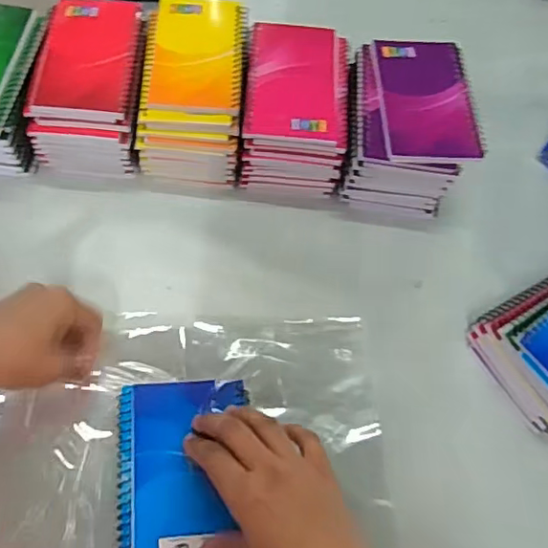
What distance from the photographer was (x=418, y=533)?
50.7 cm

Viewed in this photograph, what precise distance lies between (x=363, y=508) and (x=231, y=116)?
1.071 feet

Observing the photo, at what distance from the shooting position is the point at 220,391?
429mm

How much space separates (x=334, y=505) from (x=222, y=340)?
0.586 feet

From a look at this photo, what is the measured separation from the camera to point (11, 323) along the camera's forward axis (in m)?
0.355

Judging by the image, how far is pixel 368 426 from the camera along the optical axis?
19.12 inches

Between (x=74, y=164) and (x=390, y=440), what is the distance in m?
0.376

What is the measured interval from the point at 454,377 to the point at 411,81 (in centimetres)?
26.2

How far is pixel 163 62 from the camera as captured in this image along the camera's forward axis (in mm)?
494

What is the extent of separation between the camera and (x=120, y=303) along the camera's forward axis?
0.503 m

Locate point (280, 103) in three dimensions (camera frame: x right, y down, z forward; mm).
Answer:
(6, -151, 495)

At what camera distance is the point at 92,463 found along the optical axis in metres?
0.417

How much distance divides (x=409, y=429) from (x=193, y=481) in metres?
0.207

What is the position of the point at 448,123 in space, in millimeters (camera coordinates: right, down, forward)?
(151, -133, 508)

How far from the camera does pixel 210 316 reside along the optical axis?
1.676 ft

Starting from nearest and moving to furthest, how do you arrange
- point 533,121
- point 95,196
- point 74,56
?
point 74,56 < point 95,196 < point 533,121

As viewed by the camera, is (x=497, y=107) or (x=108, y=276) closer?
(x=108, y=276)

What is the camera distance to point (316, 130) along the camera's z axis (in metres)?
0.492

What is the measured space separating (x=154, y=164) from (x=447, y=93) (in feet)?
0.902

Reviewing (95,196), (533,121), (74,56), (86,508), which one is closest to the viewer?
(86,508)

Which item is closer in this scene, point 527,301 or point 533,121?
point 527,301

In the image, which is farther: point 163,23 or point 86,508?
point 163,23

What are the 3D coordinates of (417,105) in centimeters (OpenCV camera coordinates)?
(12.6, -15.1, 51.2)
